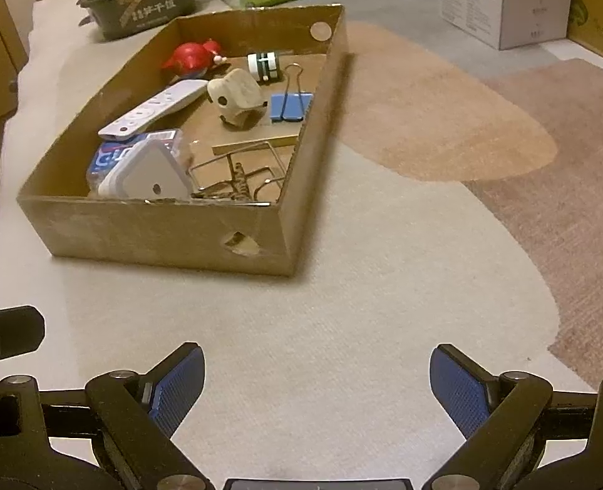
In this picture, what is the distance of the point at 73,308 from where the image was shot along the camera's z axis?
0.314 metres

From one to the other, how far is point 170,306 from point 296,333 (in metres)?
0.089

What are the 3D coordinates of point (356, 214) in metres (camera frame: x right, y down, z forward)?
(0.040, -0.022, 0.341)

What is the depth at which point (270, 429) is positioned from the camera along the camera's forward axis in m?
0.242

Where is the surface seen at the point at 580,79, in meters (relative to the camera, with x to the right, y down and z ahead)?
(0.318, -0.190, 0.444)

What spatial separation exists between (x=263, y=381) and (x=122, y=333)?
106 mm

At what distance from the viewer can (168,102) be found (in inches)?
17.04

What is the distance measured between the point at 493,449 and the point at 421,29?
23.63 inches

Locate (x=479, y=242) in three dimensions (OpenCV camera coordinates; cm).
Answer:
(12.3, -0.2, 30.8)

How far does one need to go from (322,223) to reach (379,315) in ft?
0.289

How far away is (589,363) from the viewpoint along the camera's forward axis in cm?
23.2

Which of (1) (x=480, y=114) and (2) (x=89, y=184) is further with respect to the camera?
(1) (x=480, y=114)

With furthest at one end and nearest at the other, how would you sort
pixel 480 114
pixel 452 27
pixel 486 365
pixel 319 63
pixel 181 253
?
pixel 452 27
pixel 319 63
pixel 480 114
pixel 181 253
pixel 486 365

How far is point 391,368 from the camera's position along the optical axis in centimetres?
25.7

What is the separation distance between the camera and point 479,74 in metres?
0.462

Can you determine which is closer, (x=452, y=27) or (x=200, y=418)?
(x=200, y=418)

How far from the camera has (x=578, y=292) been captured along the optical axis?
26.9 cm

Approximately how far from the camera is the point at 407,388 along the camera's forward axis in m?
0.247

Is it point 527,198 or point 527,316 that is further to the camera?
point 527,198

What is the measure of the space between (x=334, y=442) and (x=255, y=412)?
4.8 cm

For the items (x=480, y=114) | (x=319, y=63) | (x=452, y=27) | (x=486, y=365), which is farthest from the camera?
(x=452, y=27)

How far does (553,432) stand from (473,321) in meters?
0.195

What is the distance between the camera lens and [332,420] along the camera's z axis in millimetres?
240
